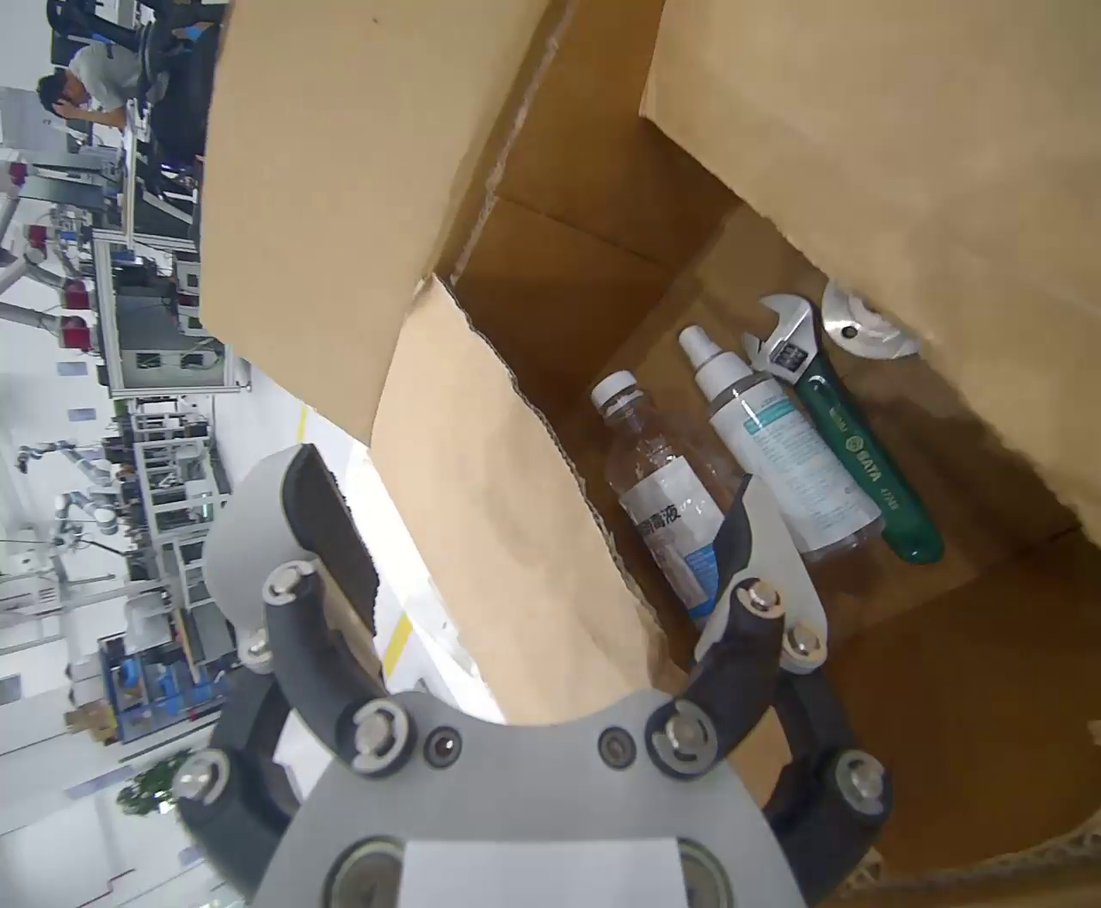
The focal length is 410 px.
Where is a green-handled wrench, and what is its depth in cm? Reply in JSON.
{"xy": [789, 354], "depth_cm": 21.8}
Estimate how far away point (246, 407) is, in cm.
324.9
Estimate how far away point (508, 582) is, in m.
0.156
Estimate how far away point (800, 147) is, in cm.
11.5
